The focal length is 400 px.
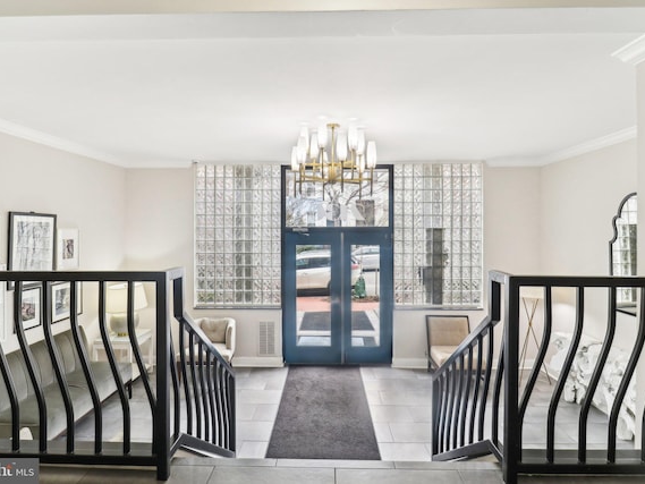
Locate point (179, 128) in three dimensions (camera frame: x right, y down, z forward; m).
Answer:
(-1.38, -1.10, 3.92)

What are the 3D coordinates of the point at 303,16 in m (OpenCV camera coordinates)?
(-0.08, -0.88, 1.57)

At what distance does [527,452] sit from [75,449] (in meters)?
1.96

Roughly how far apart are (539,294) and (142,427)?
4.72 metres

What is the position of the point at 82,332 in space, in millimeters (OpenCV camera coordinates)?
(-2705, 1021, 4551)

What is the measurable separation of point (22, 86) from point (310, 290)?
407cm

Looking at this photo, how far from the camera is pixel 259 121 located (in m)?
3.64

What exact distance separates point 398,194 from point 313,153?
2.68 m

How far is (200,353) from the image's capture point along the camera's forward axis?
2.12 metres

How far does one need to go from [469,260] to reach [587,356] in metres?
1.92

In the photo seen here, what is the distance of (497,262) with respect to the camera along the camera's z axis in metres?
5.70

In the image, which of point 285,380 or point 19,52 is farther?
point 285,380

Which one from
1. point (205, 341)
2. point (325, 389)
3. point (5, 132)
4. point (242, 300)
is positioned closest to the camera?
point (205, 341)

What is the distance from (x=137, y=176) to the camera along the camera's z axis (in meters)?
5.86

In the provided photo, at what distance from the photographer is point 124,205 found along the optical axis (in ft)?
19.1

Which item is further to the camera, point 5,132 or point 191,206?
point 191,206

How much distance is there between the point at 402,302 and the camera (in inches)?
231

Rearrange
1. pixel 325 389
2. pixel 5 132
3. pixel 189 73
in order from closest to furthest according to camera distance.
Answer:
pixel 189 73, pixel 5 132, pixel 325 389

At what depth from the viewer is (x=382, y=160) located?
5596 mm

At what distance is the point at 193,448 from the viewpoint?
2.14 m

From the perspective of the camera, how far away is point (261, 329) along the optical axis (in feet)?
19.2

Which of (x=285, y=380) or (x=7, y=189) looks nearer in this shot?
(x=7, y=189)

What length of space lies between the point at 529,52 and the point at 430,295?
4.02m
